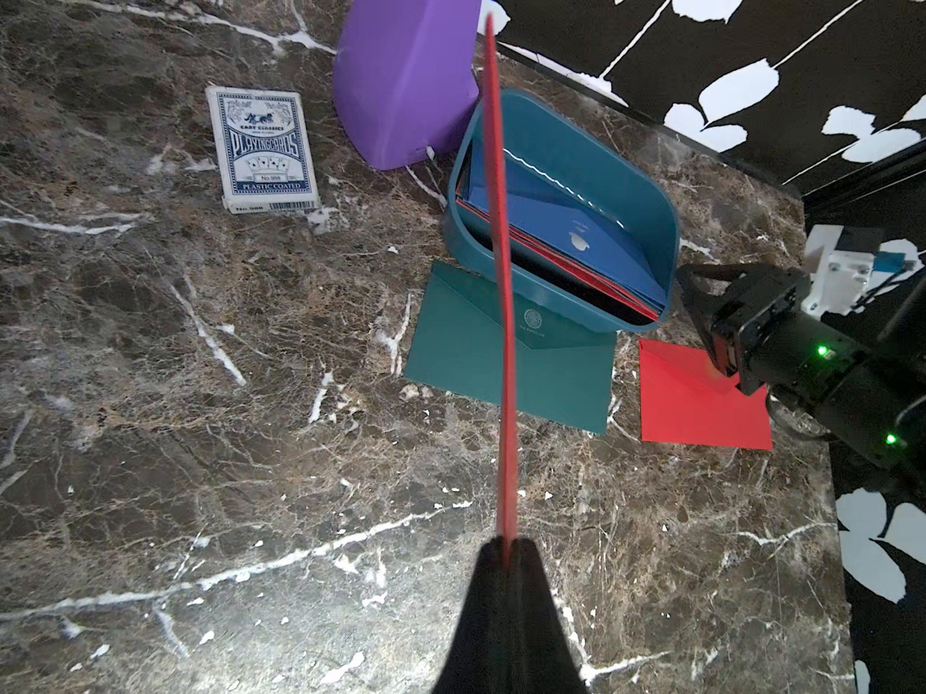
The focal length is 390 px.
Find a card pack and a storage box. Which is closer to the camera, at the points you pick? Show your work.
Card pack: at (263, 150), depth ≈ 31.0 cm
Storage box: at (609, 177), depth ≈ 41.3 cm
Depths: 31.0 < 41.3
Answer: card pack
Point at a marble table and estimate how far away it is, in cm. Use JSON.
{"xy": [194, 421], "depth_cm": 27.7}
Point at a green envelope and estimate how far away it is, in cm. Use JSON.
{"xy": [464, 354], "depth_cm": 36.8}
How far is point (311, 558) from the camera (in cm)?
29.0
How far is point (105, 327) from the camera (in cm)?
26.6
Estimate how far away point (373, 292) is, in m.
0.344
